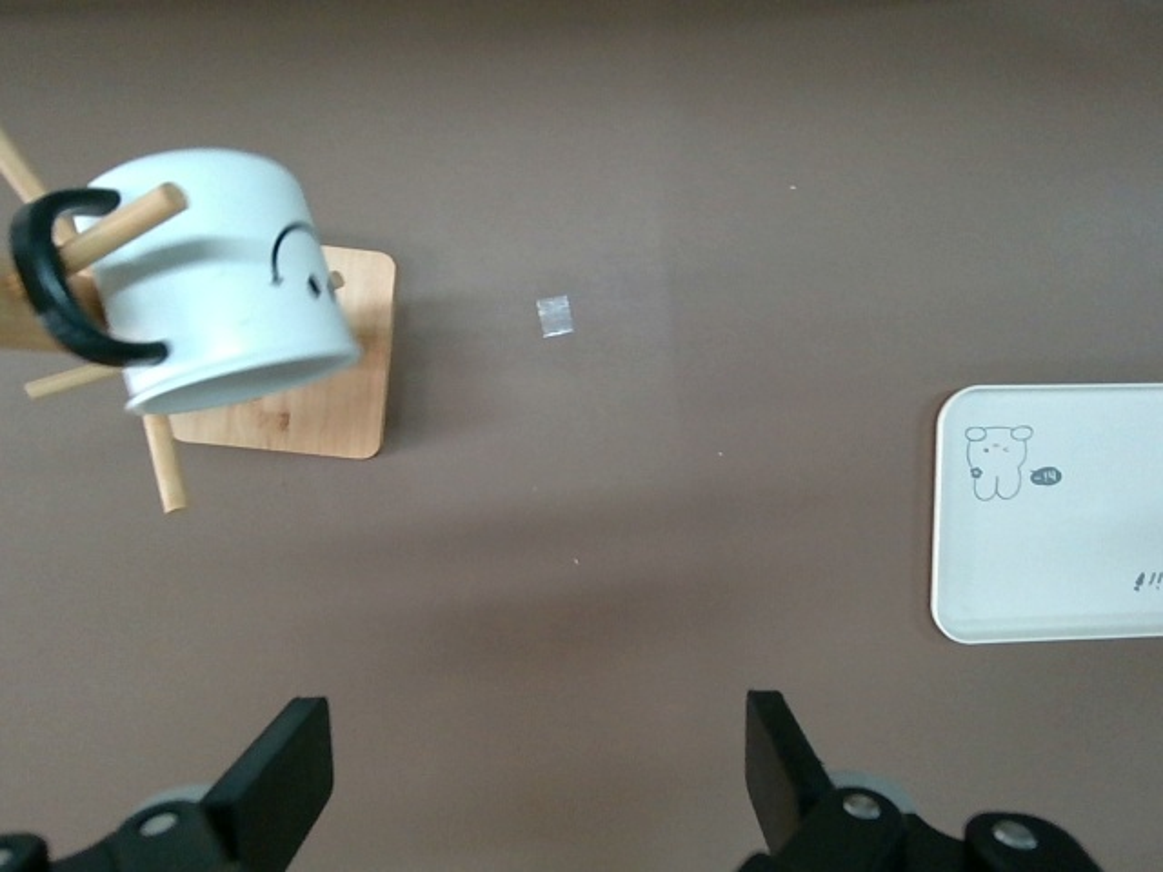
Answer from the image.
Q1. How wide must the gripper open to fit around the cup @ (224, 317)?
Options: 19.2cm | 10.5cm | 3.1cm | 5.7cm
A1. 10.5cm

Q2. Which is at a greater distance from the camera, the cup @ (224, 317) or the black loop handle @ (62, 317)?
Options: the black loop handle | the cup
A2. the cup

